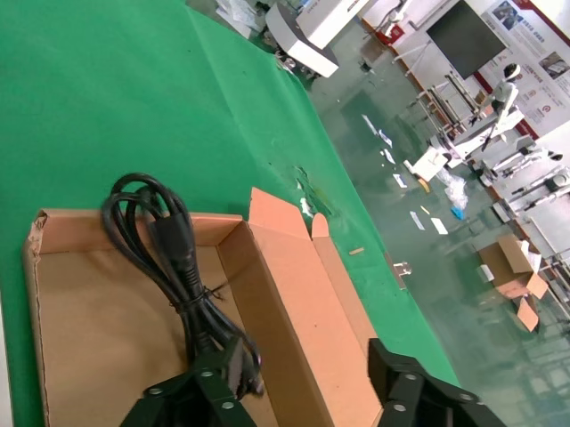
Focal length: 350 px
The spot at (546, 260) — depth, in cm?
Estimated at 470.5 centimeters.

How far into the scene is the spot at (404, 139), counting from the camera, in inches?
154.2 inches.

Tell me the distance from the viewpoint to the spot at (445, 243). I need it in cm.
Somewhere near 311.0 centimeters.

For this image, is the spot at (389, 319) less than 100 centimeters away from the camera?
Yes

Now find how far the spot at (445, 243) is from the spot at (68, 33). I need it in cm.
Roughly 322.3 centimeters in a straight line.

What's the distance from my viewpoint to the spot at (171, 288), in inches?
Depth: 10.5 inches.

